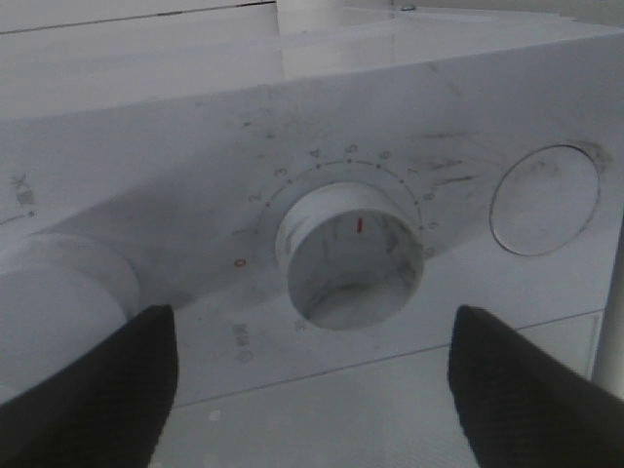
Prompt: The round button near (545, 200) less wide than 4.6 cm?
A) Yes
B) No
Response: A

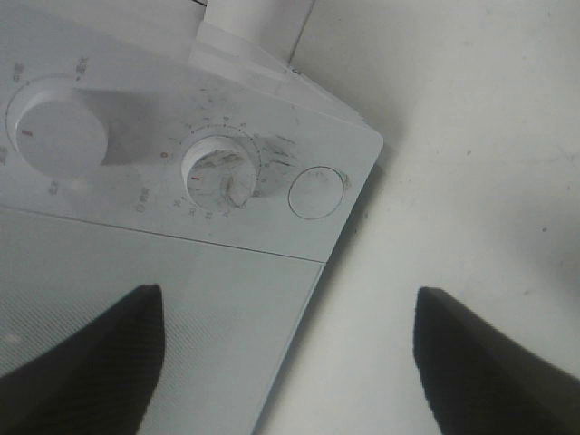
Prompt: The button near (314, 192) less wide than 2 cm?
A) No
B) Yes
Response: A

